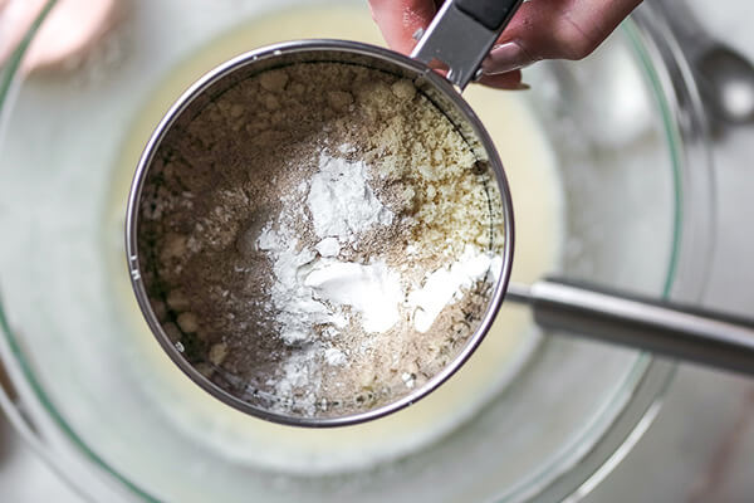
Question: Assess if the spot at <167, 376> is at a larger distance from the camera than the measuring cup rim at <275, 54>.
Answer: Yes.

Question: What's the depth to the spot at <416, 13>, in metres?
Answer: 0.25 metres.

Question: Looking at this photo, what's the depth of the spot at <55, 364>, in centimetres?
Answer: 31 centimetres.

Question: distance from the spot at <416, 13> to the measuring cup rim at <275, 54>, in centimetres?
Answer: 4 centimetres.

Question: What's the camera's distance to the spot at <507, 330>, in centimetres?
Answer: 33 centimetres.

